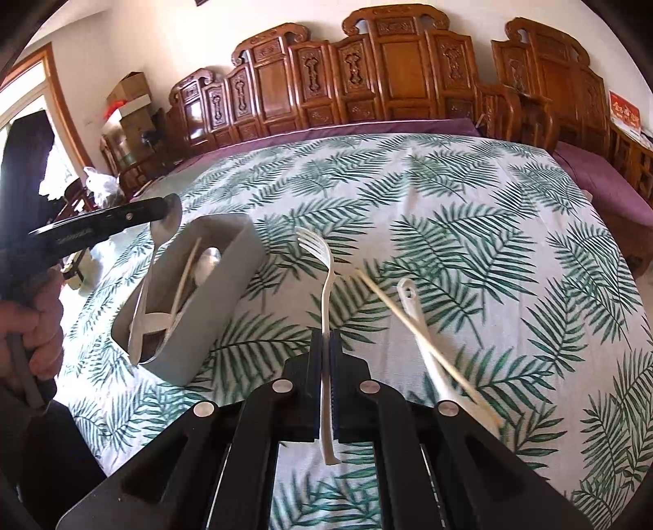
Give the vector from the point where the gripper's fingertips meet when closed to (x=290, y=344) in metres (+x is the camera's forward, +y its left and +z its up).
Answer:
(0.085, 0.032, -0.024)

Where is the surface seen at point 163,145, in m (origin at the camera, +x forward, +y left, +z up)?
(1.451, 1.243, 1.002)

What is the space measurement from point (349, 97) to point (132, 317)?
4.104 ft

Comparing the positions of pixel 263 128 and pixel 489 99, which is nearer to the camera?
pixel 489 99

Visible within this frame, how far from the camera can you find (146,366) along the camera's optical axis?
16.7cm

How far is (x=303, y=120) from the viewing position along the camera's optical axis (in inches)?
45.50

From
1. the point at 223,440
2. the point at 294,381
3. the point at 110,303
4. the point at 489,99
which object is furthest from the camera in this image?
the point at 489,99

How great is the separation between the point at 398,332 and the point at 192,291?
0.251 metres

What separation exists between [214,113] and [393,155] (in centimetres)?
148.9

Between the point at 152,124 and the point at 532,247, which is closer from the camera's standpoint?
the point at 532,247

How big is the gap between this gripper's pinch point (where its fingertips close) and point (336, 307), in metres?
0.102

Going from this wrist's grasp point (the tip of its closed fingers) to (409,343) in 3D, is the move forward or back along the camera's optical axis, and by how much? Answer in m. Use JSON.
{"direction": "forward", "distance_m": 0.060}

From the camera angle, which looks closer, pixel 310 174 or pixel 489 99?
pixel 310 174

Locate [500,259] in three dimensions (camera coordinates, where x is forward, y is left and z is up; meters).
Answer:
(0.218, -0.185, 0.017)

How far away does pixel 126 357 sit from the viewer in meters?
0.241

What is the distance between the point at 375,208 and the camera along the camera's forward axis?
0.322 meters

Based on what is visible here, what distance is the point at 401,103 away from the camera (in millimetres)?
931

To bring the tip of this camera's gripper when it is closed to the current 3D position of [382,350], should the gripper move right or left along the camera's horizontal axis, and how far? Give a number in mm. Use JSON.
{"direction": "right", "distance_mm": 45}

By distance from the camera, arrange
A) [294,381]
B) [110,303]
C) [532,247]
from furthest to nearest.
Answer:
[110,303], [532,247], [294,381]

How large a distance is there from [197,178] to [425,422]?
80.1 centimetres

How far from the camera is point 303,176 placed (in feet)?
1.464

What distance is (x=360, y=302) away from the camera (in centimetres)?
22.8

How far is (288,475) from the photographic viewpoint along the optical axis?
0.445 feet

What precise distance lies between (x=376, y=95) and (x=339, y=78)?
212 mm

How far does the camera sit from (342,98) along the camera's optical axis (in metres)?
1.017

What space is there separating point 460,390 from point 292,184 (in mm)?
410

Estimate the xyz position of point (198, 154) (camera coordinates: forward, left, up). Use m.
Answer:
(1.530, 0.933, 0.889)
